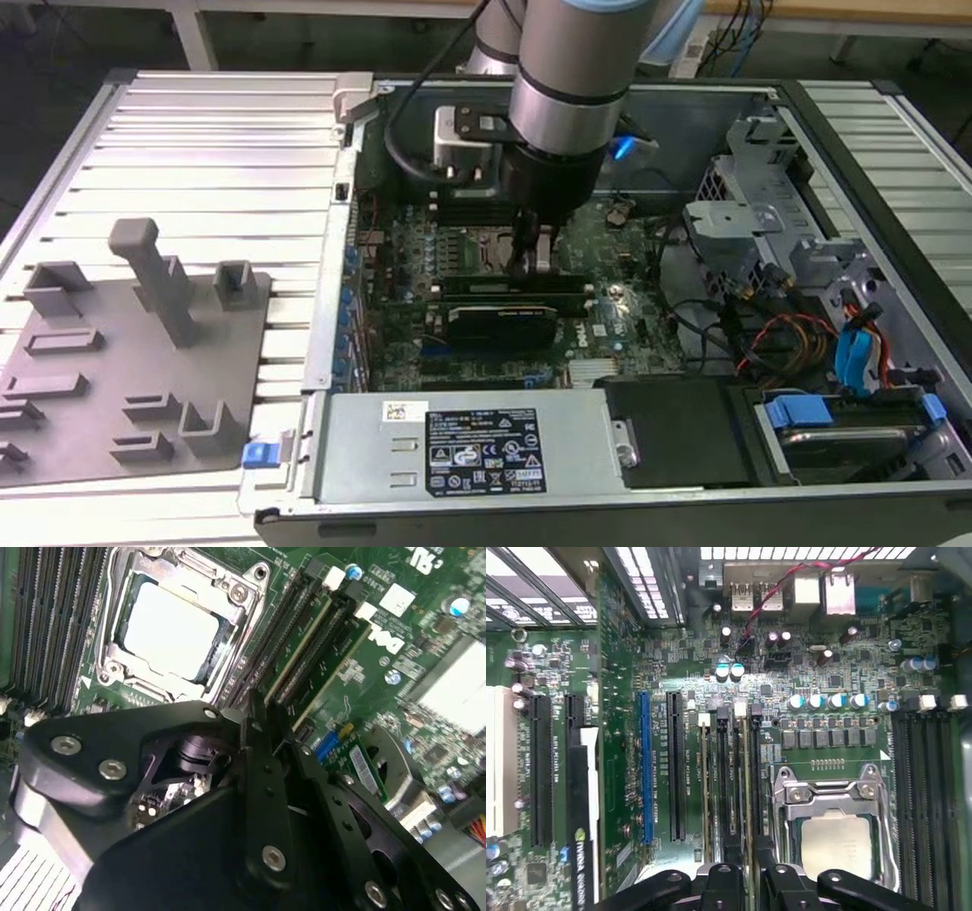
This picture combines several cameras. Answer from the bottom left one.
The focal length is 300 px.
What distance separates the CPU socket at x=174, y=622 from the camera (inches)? The CPU socket at x=174, y=622 has a depth from the camera of 6.1 inches.
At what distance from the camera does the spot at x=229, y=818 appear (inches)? The distance from the camera to the spot at x=229, y=818 is 3.0 inches.
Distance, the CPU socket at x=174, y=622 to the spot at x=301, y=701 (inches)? A straight line from the CPU socket at x=174, y=622 to the spot at x=301, y=701 would be 3.1 inches long.
